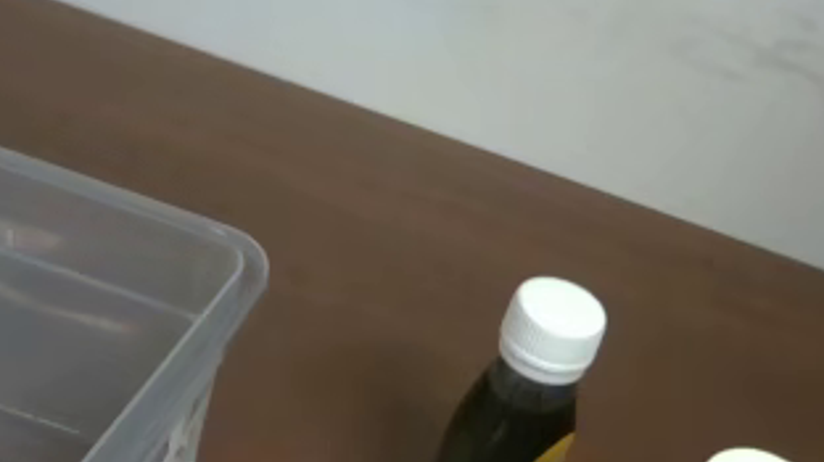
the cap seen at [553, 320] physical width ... 1 inch
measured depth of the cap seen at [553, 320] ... 10 inches
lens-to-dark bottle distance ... 11 inches
